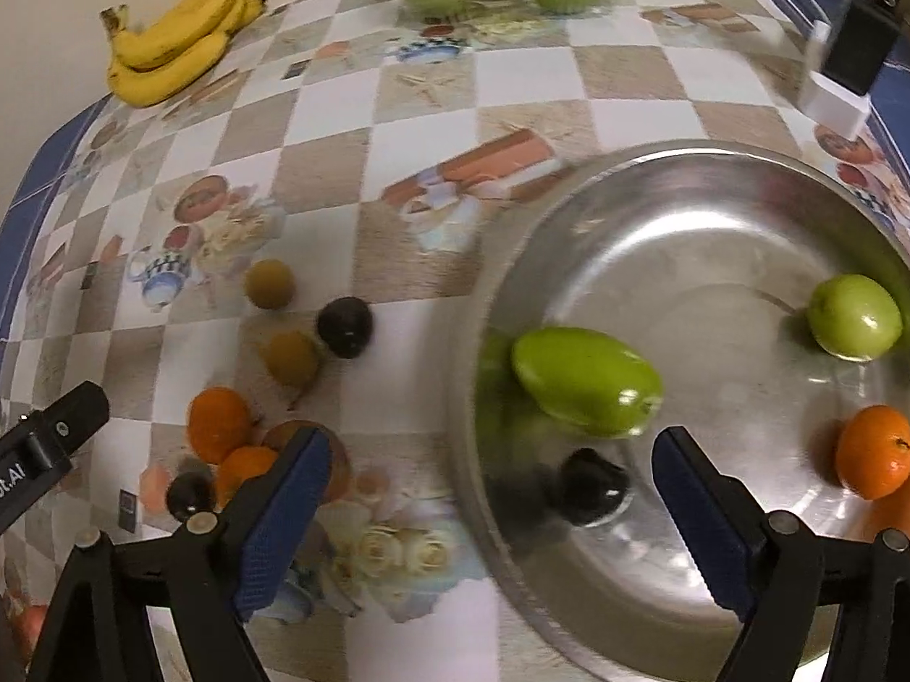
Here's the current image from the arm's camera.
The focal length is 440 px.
Looking at the picture, is the orange near (219, 422) down or up from the metal tray near (693, 253)? Just say which. -> Down
Up or down: where is the metal tray near (693, 253) in the image relative to the green fruit near (577, 373)? -> Up
For a robot that picked up the orange near (219, 422), which way would it carry it to reach the metal tray near (693, 253), left or right in the frame? -> Right
